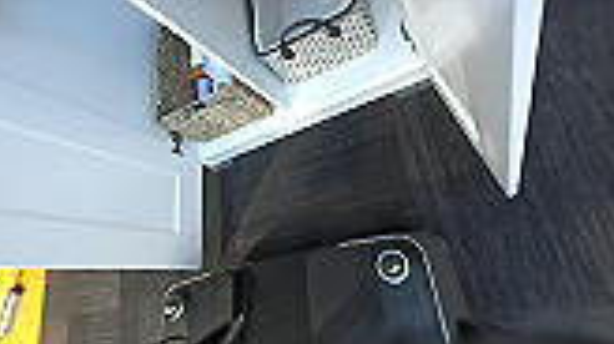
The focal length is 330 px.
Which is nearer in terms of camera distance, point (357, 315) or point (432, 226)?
point (357, 315)

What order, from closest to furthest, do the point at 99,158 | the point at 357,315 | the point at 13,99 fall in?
the point at 357,315
the point at 13,99
the point at 99,158

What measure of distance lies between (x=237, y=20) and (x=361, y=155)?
0.48 m

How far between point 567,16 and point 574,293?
1.989ft

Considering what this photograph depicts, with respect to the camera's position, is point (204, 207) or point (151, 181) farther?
point (204, 207)

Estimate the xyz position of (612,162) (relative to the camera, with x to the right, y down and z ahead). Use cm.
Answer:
(60.5, -1.8, 66.0)

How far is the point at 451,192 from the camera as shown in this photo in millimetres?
807

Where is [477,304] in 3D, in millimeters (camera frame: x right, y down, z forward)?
(377, 295, 729)

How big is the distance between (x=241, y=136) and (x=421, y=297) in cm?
75.7

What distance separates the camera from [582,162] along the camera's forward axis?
685 millimetres

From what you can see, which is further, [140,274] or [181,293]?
[140,274]

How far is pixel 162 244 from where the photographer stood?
0.96 metres

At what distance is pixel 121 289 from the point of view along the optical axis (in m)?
1.27

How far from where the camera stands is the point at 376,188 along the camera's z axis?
2.960 ft

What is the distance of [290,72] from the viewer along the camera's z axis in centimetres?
95.0

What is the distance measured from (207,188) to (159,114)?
0.33 m

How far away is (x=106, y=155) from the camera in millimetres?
867

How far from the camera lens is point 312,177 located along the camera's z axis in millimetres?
1009

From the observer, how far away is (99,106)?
875mm

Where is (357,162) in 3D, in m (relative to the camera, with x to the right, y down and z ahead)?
(0.145, -0.027, 0.947)

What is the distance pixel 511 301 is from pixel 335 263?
1.306 feet

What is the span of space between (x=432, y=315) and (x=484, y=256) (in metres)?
0.31

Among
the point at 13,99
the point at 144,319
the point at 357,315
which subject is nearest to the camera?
the point at 357,315
